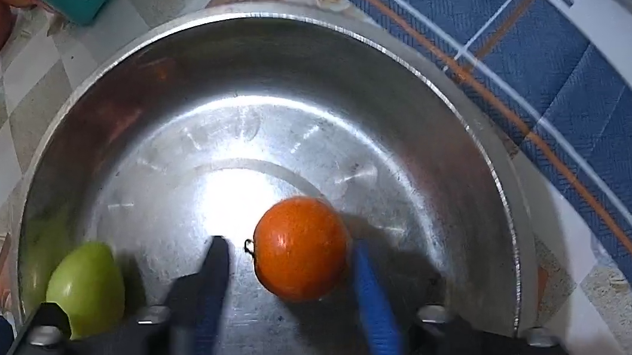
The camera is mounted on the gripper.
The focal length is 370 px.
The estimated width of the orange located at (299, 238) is 3.1 cm.
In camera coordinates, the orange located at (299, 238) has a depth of 11.2 cm.
